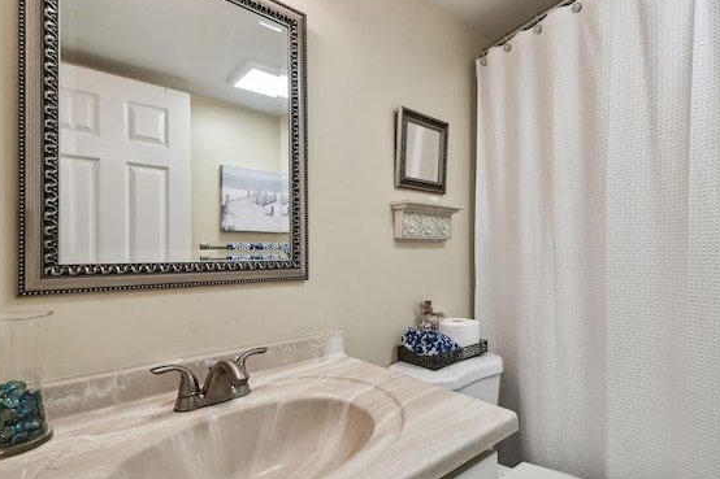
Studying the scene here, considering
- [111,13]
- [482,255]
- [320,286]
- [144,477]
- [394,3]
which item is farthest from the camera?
[482,255]

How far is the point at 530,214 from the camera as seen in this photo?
53.7 inches

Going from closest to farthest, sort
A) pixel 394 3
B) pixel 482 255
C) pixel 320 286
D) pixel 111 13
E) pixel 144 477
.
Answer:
pixel 144 477 → pixel 111 13 → pixel 320 286 → pixel 394 3 → pixel 482 255

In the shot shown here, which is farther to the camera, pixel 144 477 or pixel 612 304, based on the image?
pixel 612 304

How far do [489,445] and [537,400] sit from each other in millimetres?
885

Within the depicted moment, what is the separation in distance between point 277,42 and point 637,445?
63.1 inches

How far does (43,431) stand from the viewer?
0.58 metres

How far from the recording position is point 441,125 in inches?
57.0

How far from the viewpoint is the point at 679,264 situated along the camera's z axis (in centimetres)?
101

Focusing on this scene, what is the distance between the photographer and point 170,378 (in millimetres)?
775

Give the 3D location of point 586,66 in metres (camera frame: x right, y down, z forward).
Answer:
(0.79, -0.60, 1.22)

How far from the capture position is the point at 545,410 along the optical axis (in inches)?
50.5

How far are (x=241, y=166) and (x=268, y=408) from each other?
1.90 ft

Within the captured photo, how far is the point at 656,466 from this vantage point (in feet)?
3.42

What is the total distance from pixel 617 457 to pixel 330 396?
100 centimetres

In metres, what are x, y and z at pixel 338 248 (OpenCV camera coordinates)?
(-0.07, 0.03, 1.09)

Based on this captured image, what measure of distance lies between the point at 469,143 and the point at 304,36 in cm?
92

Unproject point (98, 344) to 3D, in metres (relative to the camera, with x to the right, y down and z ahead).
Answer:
(-0.53, 0.21, 0.71)

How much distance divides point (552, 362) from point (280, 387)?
1.00 m

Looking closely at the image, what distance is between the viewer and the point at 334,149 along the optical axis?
1084 mm

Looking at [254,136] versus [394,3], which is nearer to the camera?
[254,136]

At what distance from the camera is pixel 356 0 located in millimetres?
1162

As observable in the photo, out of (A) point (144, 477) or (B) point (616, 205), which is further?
(B) point (616, 205)
